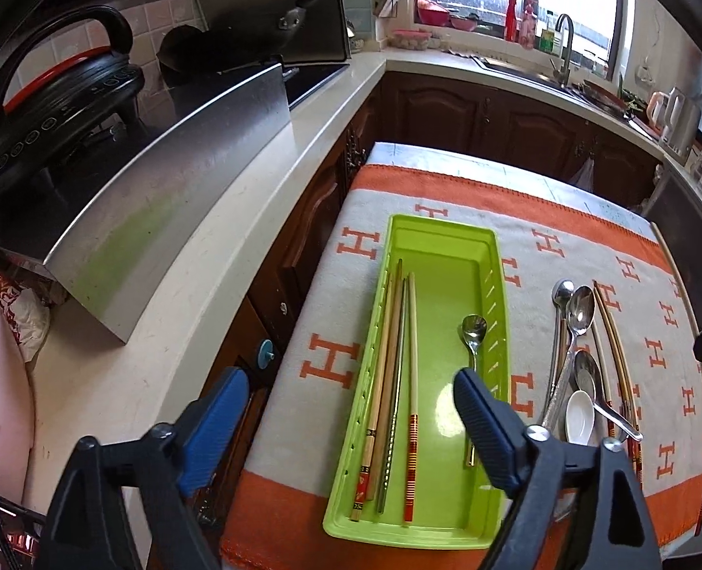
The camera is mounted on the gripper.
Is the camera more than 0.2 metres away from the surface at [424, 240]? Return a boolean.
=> True
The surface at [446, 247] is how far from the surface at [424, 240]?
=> Close to 2.7 centimetres.
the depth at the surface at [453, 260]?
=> Roughly 32.5 centimetres from the viewpoint.
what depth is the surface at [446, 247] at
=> 32.1 centimetres.
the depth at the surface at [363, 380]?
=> Approximately 20.9 centimetres.
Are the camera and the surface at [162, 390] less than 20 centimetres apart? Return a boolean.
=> True
